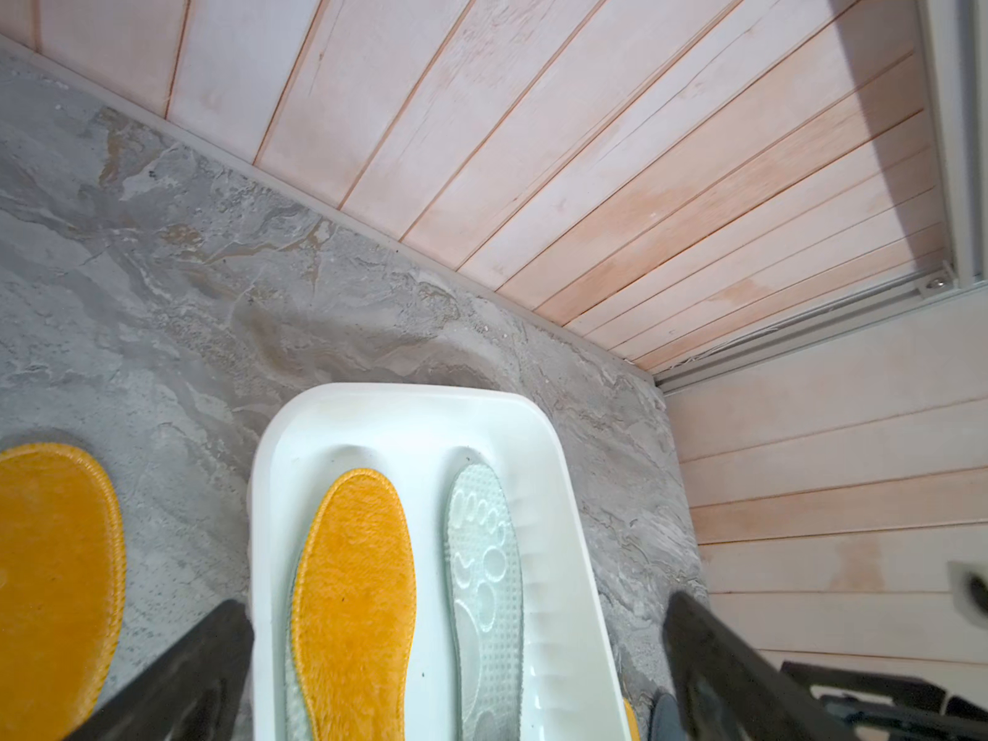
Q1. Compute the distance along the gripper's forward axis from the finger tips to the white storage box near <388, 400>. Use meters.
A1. 0.166

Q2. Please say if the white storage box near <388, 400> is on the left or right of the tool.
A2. left

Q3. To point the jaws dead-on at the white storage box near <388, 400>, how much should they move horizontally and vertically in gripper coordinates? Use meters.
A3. 0.044 left, 0.042 down

